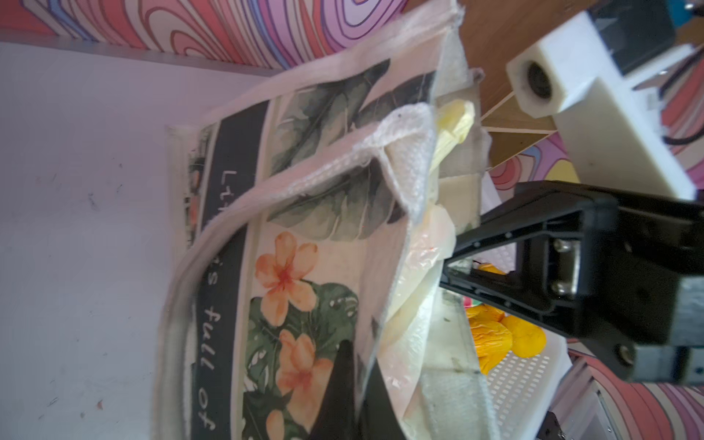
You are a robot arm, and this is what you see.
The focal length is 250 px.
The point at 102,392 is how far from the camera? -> 241 mm
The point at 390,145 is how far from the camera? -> 86 mm
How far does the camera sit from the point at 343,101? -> 122 mm
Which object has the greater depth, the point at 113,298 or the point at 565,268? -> The point at 113,298
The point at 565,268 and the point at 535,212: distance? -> 29 mm
